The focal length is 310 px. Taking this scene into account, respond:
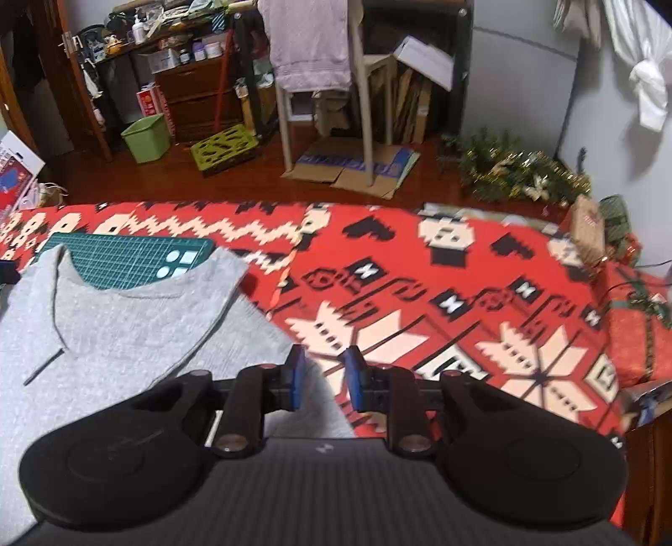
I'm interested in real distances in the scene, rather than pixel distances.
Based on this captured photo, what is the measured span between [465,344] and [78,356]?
292 millimetres

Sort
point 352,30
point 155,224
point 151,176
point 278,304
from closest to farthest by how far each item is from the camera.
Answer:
1. point 278,304
2. point 155,224
3. point 352,30
4. point 151,176

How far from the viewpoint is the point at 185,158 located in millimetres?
1534

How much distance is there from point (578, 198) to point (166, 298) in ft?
3.826

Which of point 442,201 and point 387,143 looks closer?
point 442,201

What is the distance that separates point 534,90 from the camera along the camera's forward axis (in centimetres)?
94.5

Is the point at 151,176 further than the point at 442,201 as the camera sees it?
Yes

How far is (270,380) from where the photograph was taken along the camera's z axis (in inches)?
3.53

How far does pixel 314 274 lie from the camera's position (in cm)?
23.6

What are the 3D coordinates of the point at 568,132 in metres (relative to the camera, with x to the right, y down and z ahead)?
(1.214, -0.706, 1.062)

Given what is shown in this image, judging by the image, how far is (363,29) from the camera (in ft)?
3.648

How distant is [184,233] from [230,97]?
1496mm

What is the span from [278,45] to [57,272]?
0.935 metres

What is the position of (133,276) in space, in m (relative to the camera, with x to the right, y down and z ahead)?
(-0.179, 0.001, 0.252)

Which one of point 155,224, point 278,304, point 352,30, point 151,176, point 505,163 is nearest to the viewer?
point 278,304

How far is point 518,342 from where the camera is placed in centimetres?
17.9

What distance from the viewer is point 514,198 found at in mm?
1085

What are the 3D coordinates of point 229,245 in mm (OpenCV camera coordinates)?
(-84, -27, 270)

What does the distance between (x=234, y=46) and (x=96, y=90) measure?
1015 mm

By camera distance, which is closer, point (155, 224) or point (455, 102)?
point (155, 224)

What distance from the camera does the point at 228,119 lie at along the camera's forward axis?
1.516m

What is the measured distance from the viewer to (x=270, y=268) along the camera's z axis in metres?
0.245

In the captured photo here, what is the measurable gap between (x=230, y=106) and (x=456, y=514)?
179.3cm
